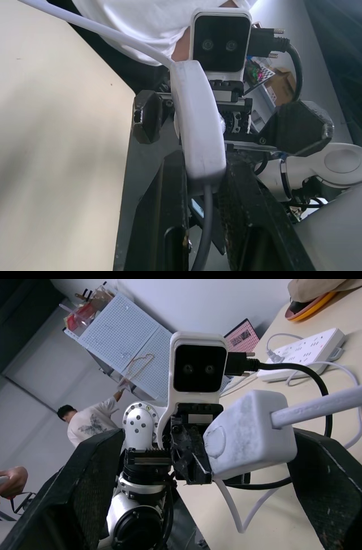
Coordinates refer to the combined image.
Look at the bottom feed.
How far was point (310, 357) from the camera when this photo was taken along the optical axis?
1.347ft

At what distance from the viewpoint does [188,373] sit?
0.581 ft

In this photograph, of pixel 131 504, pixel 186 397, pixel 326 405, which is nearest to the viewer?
pixel 326 405

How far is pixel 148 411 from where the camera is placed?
27.9 cm

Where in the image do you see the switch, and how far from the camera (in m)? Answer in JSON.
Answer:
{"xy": [248, 434], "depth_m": 0.073}

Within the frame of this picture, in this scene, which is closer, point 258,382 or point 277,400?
point 277,400

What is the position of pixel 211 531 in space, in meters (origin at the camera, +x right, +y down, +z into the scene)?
(0.055, 0.190, 0.360)

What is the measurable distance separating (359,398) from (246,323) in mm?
1015

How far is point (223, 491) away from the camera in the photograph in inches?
7.07

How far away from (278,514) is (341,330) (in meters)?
0.348

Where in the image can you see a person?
(91, 428)

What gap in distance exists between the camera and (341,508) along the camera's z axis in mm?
63

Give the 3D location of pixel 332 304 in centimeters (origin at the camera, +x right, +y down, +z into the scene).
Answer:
(36.8, -26.3, 52.7)

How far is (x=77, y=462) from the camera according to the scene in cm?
6.6

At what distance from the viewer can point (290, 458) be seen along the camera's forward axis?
72mm

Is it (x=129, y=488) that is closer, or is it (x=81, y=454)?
(x=81, y=454)

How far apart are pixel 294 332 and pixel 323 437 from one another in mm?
649

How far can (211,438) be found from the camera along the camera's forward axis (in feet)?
0.298

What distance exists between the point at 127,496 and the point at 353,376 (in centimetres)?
35.4
